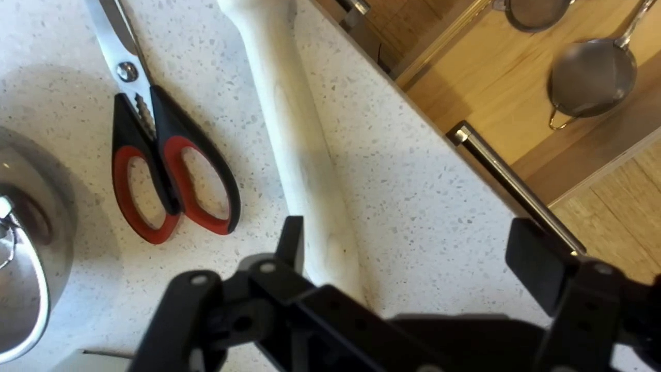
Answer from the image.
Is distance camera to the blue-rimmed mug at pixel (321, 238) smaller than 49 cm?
I can't see the blue-rimmed mug here.
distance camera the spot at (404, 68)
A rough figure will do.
around 47 cm
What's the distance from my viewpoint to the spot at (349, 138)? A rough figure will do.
around 25 cm
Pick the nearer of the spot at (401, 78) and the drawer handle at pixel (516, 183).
the drawer handle at pixel (516, 183)
